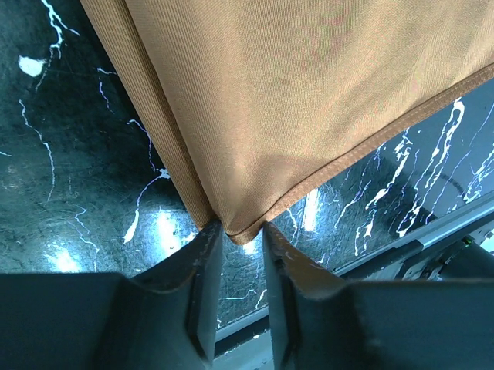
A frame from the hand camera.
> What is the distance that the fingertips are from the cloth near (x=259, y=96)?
6 cm
